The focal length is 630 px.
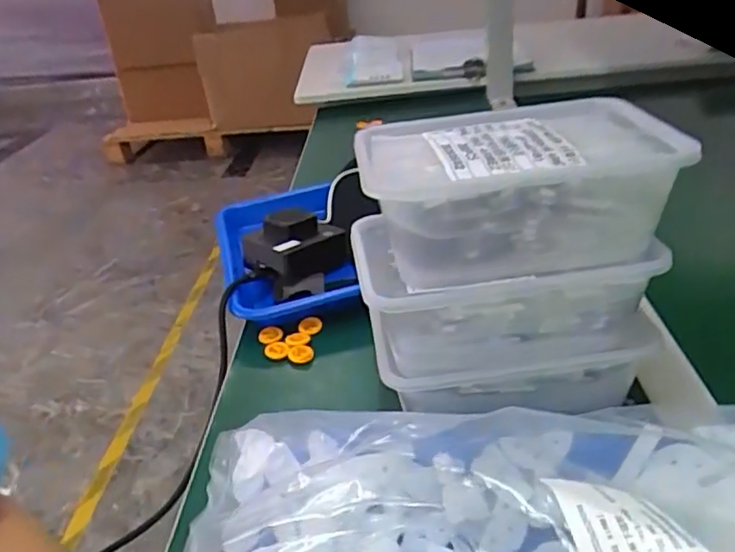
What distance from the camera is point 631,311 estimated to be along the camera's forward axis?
0.359m

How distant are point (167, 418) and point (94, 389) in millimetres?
267

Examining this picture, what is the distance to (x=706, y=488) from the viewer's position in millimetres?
308

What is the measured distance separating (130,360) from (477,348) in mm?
1565

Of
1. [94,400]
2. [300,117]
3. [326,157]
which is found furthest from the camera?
[300,117]

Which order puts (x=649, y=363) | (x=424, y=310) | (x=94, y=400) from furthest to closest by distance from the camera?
(x=94, y=400) → (x=649, y=363) → (x=424, y=310)

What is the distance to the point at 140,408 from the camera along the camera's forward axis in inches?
58.51

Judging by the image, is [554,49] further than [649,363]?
Yes

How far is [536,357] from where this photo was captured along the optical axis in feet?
1.197

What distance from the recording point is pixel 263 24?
2.590 metres

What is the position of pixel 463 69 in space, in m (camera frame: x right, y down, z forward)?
(0.160, -0.345, 1.049)

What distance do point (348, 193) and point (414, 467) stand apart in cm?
42.5

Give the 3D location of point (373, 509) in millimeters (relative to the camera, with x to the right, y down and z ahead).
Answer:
(3, 124, 335)

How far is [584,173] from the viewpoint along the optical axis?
313mm

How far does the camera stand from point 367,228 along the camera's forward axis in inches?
16.23

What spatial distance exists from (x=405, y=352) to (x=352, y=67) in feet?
3.225

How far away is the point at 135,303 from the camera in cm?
188.7

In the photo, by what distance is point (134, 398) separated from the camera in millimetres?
1527

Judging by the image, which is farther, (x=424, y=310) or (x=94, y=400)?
(x=94, y=400)

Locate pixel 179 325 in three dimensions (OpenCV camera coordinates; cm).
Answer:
(-52.8, 13.9, 176.1)

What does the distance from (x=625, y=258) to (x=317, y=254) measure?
0.306m

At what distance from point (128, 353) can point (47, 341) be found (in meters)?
0.245

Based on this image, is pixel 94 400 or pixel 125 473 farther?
pixel 94 400
